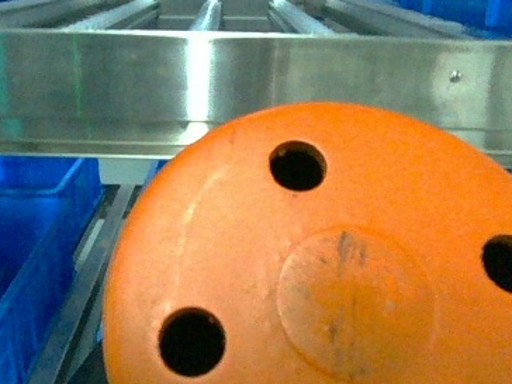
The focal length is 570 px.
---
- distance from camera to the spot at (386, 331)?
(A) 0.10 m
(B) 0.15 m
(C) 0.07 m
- C
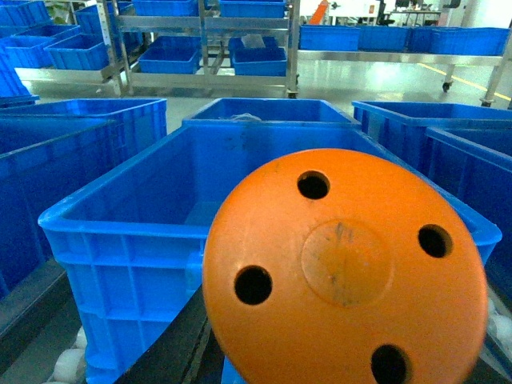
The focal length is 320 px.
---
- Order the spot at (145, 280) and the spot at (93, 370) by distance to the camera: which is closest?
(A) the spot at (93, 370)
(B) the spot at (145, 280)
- B
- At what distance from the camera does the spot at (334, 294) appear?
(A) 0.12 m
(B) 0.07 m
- B
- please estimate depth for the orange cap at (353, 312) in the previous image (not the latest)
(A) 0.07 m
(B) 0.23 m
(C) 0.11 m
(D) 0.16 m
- A
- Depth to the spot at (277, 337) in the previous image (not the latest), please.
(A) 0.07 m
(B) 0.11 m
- A
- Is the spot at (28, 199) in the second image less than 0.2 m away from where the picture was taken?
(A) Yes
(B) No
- B
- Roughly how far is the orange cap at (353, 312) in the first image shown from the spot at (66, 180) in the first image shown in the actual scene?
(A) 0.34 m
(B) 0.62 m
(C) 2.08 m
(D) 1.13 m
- D
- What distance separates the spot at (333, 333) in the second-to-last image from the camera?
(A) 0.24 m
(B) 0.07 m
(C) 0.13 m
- B
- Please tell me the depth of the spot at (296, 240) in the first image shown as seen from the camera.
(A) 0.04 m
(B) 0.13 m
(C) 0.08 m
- C
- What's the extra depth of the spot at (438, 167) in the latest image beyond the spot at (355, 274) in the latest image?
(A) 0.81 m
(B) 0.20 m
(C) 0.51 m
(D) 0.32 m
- C
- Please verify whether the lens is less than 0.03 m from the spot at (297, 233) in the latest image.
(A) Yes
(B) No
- B
